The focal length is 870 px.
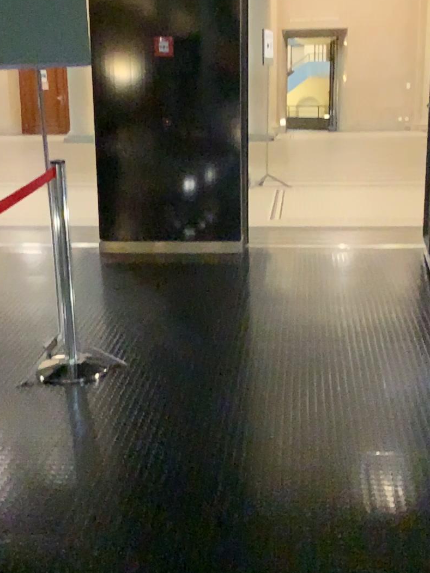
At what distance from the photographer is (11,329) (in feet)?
13.7

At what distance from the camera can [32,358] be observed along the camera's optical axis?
4.12m

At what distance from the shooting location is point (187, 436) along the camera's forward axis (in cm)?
339

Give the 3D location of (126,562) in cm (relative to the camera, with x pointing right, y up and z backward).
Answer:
(-27, -84, -265)

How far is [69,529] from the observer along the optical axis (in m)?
2.80

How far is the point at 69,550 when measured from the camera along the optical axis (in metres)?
2.70

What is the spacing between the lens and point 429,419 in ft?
11.6

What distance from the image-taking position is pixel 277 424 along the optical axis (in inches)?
140

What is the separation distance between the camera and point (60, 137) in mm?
3979

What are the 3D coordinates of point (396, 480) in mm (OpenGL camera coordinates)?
(648, -695, -3111)

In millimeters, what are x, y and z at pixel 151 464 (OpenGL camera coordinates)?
(-235, -655, -3192)

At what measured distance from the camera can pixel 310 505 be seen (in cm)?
295
